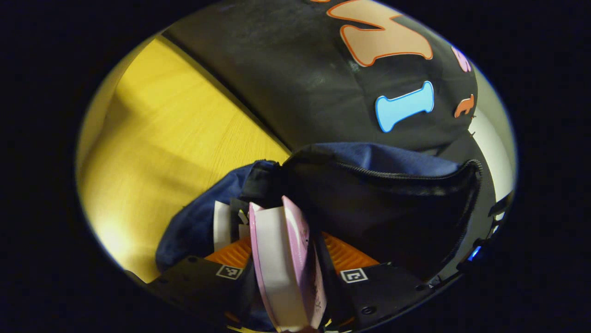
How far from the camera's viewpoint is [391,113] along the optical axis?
37.6cm

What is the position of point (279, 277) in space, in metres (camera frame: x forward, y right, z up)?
(0.074, -0.011, -0.083)

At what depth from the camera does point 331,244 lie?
10.2 cm

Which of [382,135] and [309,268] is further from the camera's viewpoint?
[382,135]

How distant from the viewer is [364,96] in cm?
33.7

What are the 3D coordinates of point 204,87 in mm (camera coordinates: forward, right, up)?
(266, -232, 234)

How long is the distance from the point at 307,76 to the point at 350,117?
7.59 inches

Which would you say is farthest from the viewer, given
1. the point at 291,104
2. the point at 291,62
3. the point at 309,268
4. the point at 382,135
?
the point at 382,135

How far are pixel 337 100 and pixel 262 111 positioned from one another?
0.707 feet

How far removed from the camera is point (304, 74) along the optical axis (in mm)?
289

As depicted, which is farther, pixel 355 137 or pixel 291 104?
pixel 355 137

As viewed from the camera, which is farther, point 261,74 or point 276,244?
point 261,74

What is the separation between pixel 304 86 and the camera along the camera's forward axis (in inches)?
12.56

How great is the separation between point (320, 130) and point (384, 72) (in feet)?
0.959

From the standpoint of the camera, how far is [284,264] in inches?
3.15

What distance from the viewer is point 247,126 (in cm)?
37.8

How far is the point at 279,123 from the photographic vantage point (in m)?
0.430

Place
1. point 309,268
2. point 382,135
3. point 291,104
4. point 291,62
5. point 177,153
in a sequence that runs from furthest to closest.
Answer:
1. point 382,135
2. point 291,104
3. point 291,62
4. point 177,153
5. point 309,268

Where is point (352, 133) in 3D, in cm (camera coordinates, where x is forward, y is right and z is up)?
(45.7, 18.9, 13.6)

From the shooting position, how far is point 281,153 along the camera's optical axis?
499 millimetres

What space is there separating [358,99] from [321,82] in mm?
123

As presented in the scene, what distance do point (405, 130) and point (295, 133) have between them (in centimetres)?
42.0

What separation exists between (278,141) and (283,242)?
0.446m
